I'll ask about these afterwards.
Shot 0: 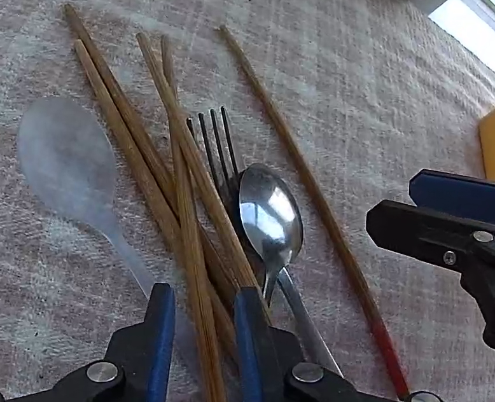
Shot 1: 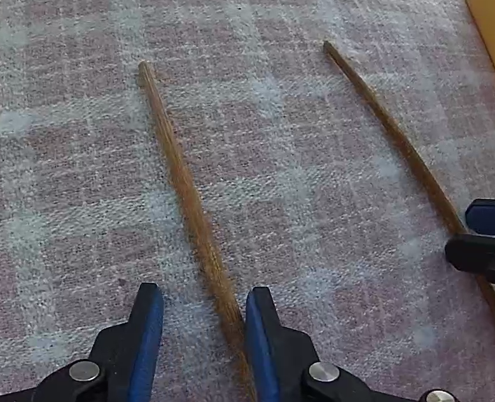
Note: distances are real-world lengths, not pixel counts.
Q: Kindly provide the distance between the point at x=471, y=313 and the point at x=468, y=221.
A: 1.8 inches
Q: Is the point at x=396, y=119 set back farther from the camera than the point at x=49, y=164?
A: yes
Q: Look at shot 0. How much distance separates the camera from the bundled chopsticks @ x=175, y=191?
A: 6.1 inches
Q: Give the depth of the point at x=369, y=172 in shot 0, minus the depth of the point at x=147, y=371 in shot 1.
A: 5.2 inches
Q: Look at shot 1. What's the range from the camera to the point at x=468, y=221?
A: 6.9 inches
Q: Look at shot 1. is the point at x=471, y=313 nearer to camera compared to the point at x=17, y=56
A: no
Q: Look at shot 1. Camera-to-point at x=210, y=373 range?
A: 4.9 inches
